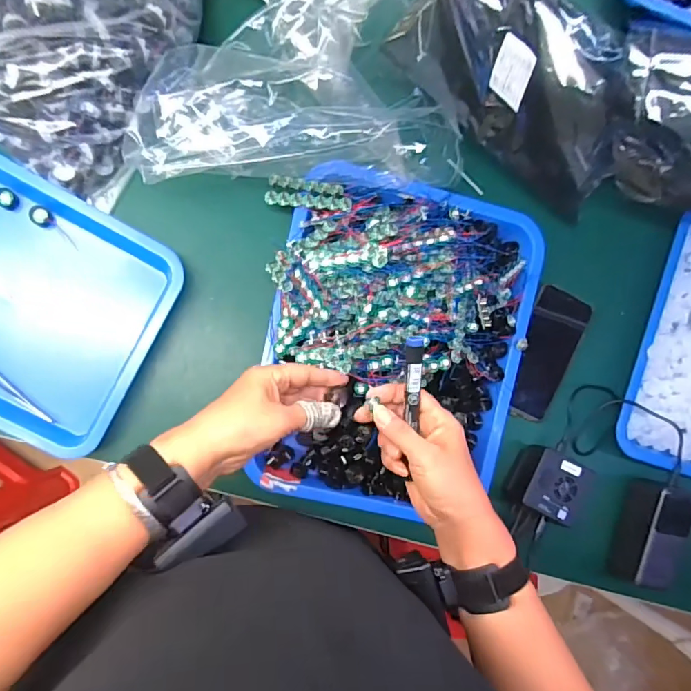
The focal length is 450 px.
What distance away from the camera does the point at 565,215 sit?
24.31 inches

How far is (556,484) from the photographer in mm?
547

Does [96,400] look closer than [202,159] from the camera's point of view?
No

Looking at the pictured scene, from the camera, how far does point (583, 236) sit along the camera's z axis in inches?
24.25

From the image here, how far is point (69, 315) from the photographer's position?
20.43 inches

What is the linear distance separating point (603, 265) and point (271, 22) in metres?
0.469

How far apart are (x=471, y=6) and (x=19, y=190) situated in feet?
1.786

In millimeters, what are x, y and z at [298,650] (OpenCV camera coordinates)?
(-23, 154, 208)

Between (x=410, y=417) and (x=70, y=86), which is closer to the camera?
(x=410, y=417)

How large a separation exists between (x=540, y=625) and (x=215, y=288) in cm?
46.6

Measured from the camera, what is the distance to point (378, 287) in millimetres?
494

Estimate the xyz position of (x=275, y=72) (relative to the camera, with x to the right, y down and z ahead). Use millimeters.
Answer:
(-78, -286, 533)

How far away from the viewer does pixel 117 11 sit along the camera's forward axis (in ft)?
1.514

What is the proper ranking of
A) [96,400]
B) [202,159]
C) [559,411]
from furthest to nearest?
[559,411] > [96,400] > [202,159]

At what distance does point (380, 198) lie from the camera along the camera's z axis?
1.813 ft

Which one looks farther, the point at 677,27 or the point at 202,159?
the point at 677,27

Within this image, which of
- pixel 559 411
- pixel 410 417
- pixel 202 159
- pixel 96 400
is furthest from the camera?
pixel 559 411

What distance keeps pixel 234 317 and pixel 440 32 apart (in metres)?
0.383

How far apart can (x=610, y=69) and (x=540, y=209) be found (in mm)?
193

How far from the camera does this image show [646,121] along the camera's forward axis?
2.051 ft

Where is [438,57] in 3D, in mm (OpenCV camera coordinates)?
(97, -302, 548)

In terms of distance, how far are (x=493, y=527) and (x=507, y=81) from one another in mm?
506

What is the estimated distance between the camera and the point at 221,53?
0.504 meters
